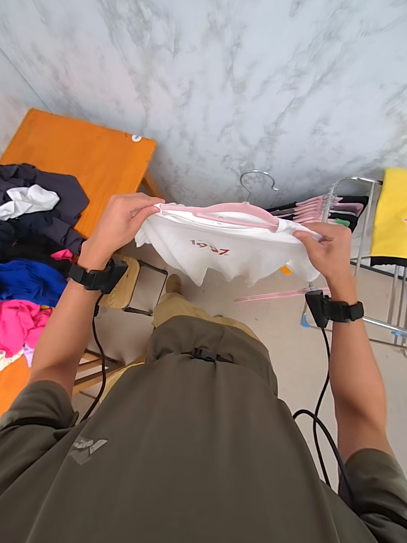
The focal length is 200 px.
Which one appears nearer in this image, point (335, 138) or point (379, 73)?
point (379, 73)

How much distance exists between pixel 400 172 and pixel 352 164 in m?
0.168

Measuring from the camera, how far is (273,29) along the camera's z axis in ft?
1.539

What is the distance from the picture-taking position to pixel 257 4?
17.35 inches

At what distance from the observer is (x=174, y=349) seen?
440 mm

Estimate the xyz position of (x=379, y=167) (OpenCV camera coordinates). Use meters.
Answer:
(0.606, -0.358, 0.697)

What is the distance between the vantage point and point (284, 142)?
2.391 ft

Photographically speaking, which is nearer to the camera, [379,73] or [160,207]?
[160,207]

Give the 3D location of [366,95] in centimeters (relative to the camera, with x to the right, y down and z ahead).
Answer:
(42.8, -46.0, 53.0)

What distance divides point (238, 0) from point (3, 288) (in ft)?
3.004

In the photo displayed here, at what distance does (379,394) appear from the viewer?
0.319 m

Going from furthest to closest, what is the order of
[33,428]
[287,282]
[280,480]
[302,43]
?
[287,282], [302,43], [33,428], [280,480]

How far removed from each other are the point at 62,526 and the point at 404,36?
87.9 cm

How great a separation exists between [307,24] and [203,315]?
0.754 metres

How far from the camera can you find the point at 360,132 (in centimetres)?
60.9

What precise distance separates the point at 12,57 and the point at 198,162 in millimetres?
749

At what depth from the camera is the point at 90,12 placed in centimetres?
54.1

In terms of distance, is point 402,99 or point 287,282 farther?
point 287,282

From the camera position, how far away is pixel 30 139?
82.4 centimetres

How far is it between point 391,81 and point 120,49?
29.16 inches

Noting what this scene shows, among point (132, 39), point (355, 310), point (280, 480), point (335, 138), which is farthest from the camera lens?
point (335, 138)

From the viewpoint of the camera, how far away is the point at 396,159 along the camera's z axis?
65.1 centimetres

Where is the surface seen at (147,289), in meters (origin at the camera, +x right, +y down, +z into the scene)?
(-0.384, 0.120, 1.379)
